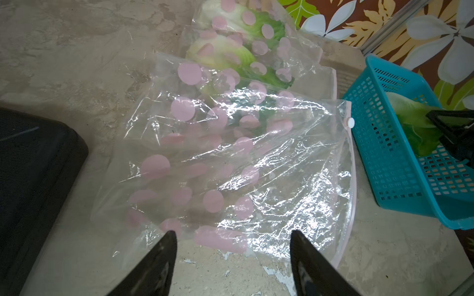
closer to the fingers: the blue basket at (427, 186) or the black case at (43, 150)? black case
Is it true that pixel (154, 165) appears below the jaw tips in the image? no
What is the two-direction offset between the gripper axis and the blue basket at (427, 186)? right 12.8 inches, down 3.8 inches
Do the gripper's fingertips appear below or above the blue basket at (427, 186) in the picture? below
